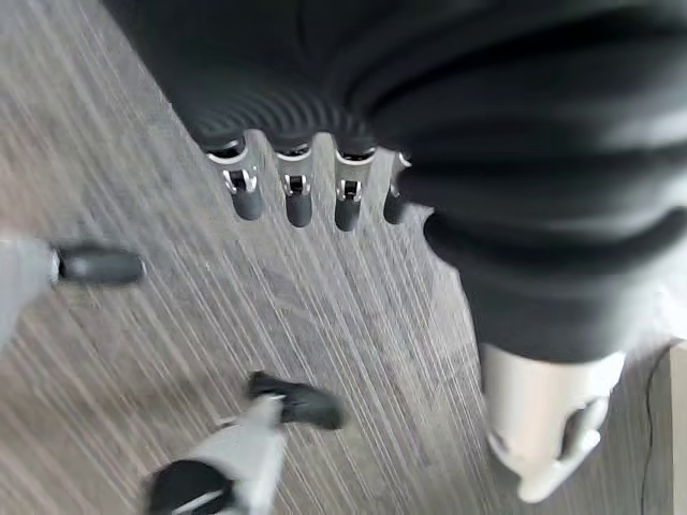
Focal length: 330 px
Query: The point at (231, 258) further away than the point at (437, 483)?
Result: no
Query: How far into the scene is the point at (305, 364), counting from the camera?
Result: 658 mm
Query: Judging from the image, how far is the point at (231, 258) from the point at (437, 483)?
Result: 763 mm
Query: How far does the point at (347, 98) lie from the point of view of this shot?
Result: 69 mm
Query: Checking: how far is the point at (52, 489) from my camera right now?
Result: 556 mm
Query: How far is the point at (546, 409) from me, looking through this camera?
Result: 105 mm
